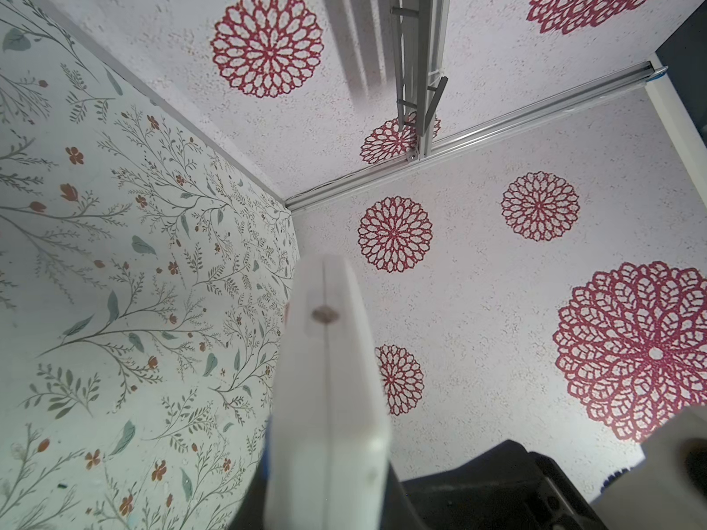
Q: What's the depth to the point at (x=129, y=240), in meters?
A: 0.298 meters
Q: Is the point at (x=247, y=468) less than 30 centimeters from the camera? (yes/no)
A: no
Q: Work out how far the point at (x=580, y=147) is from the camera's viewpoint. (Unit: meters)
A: 0.799 meters
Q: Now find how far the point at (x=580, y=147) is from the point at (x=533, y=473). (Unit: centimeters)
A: 88.0 centimeters
